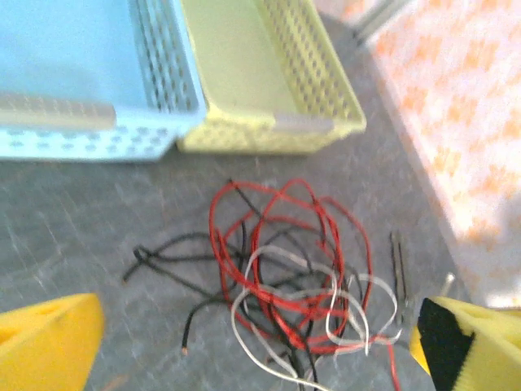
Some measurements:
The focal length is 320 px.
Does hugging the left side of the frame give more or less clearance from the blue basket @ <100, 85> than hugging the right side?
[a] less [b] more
a
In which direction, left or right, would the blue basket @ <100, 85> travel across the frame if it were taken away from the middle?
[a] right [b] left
b
